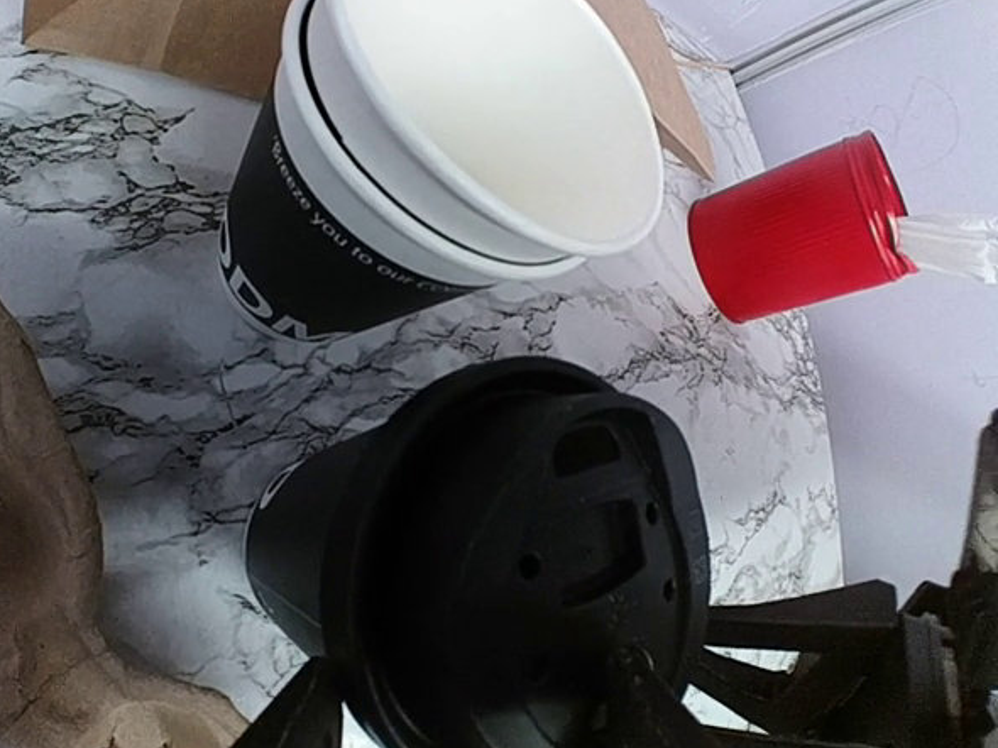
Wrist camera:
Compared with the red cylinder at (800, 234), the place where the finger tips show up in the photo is lower.
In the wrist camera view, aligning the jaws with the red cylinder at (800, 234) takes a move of 8.7in right and 1.6in up.
